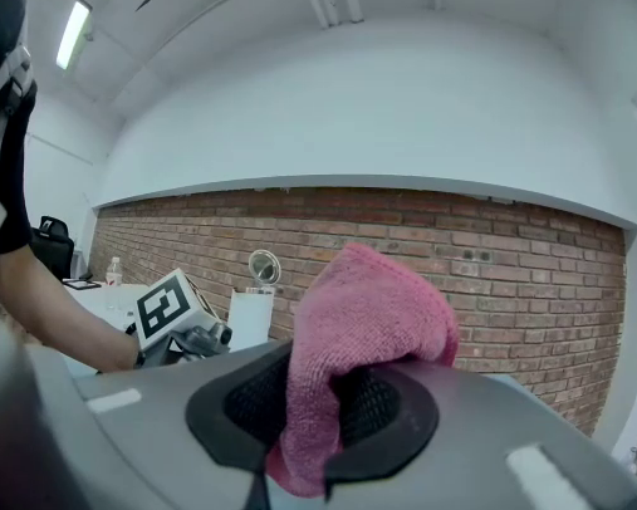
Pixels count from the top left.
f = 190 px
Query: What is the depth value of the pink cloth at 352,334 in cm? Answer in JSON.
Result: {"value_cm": 7.7}
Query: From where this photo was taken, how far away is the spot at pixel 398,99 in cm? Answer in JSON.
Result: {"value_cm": 61.8}
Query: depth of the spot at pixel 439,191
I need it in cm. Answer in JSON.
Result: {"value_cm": 65.7}
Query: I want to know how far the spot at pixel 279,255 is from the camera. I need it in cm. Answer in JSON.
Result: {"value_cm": 82.0}
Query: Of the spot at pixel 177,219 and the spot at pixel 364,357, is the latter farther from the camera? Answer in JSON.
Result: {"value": false}
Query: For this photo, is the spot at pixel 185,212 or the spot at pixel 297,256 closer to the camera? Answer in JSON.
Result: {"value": "spot at pixel 297,256"}
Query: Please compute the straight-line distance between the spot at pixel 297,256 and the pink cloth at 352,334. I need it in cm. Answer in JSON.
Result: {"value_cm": 72.4}
